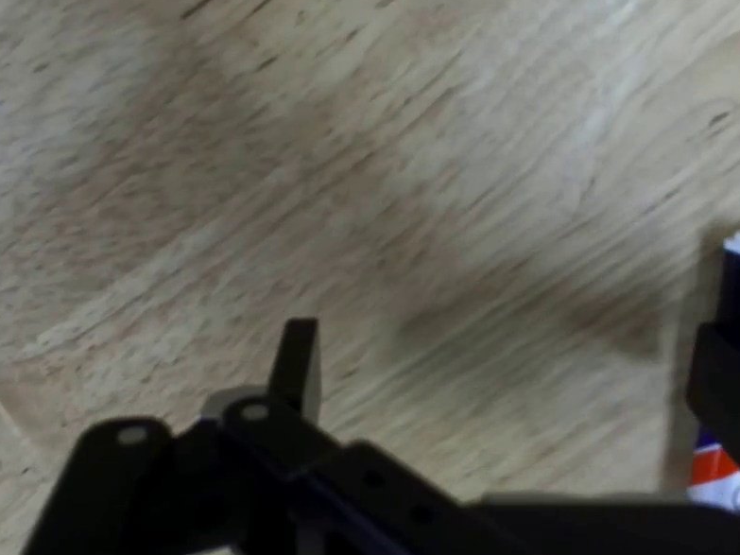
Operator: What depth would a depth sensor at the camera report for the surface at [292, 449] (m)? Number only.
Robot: 0.105
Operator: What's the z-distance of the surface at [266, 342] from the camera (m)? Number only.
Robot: 0.175
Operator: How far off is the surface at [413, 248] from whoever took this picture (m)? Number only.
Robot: 0.169
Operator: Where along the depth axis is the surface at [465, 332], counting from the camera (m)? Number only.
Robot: 0.174
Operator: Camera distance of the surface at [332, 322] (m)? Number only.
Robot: 0.174
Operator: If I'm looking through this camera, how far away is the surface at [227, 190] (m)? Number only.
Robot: 0.166
